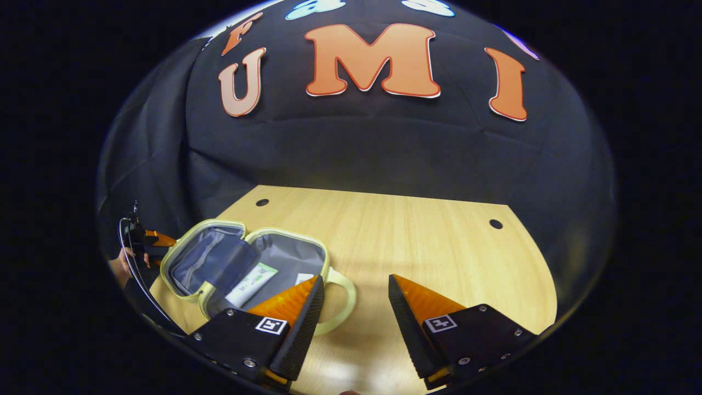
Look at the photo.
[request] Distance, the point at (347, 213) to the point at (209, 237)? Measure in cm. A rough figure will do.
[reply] 44 cm
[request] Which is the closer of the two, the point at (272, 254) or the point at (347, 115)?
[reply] the point at (272, 254)
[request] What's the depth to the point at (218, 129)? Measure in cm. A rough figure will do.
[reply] 53 cm
